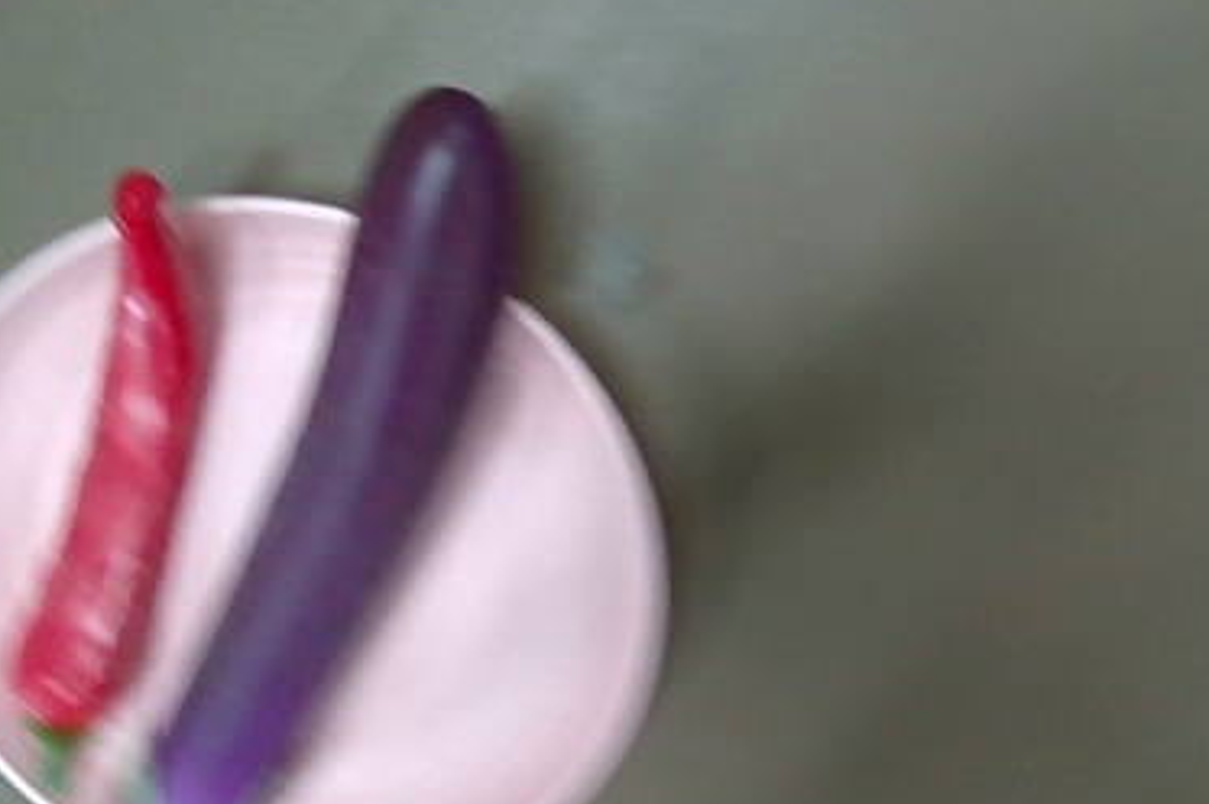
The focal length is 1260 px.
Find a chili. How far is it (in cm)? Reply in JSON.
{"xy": [111, 507], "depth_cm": 32.9}
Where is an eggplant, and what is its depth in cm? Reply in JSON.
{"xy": [338, 507], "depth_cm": 31.0}
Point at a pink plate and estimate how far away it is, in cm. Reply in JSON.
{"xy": [500, 669], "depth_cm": 36.8}
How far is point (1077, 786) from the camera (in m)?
0.393
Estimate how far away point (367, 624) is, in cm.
36.4
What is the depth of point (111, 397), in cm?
32.3
